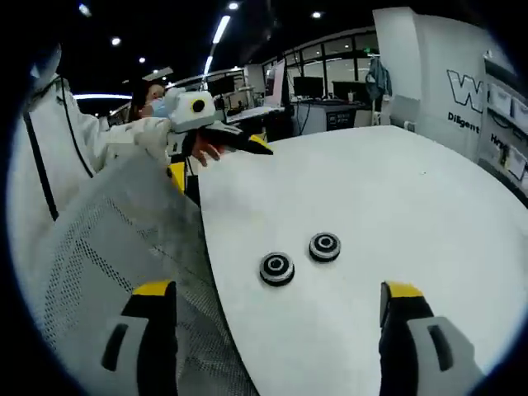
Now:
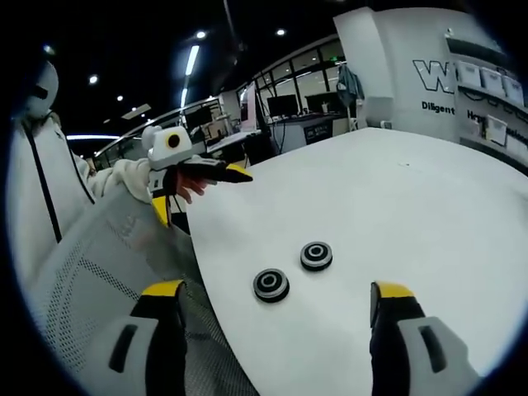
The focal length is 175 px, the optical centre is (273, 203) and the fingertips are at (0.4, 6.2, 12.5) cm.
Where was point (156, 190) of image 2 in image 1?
[174, 155]
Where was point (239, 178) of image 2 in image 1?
[260, 150]
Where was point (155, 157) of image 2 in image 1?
[177, 119]
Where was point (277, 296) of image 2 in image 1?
[282, 280]
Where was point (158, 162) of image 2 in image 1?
[180, 125]
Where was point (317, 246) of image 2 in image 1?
[327, 237]
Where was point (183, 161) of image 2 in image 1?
[205, 126]
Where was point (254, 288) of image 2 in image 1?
[260, 269]
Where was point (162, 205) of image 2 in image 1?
[180, 170]
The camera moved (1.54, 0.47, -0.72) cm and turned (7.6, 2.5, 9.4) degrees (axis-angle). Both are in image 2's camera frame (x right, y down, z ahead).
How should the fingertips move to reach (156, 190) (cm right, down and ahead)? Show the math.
In image 1: (174, 155)
Lens distortion: too large to triangulate
Depth by eye ~ 21.3 cm
Right of the camera ~ -16.9 cm
Down from the camera ~ -1.8 cm
Offset = (right, down, depth) - fingertips = (-16.9, -1.8, 21.3) - (0.4, 6.2, 12.5) = (-17.3, -8.0, 8.8) cm
Between the fingers? no
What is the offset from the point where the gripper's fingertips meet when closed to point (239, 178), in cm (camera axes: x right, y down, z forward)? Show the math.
In image 1: (260, 150)
Lens distortion: small
Without the rotation = (260, 150) rotated by (-7.6, -2.5, -9.4) degrees = (246, 178)
Shift in x = 246 - 239 = 7 px, too small to triangulate
Depth by eye ~ 28.4 cm
Right of the camera = (x - centre x) * depth / focal length = (239 - 273) * 28.4 / 175 = -5.5 cm
Down from the camera = (y - centre y) * depth / focal length = (178 - 203) * 28.4 / 175 = -4.1 cm
Offset = (right, down, depth) - fingertips = (-5.5, -4.1, 28.4) - (0.4, 6.2, 12.5) = (-5.9, -10.3, 15.9) cm
Between the fingers? no
